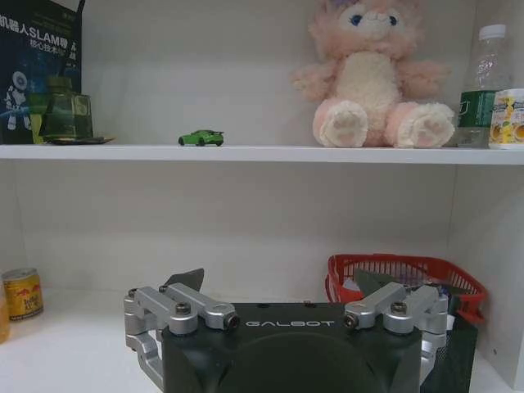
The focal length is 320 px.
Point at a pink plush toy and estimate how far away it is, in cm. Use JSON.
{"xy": [366, 38], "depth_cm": 49.9}
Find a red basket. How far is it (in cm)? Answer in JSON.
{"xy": [410, 270], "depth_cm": 67.7}
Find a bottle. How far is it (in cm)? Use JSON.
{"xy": [488, 77], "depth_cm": 47.9}
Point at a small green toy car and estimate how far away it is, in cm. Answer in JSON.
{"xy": [202, 137], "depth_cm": 48.5}
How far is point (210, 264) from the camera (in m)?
0.726
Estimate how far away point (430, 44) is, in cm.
60.3
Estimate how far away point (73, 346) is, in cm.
55.8
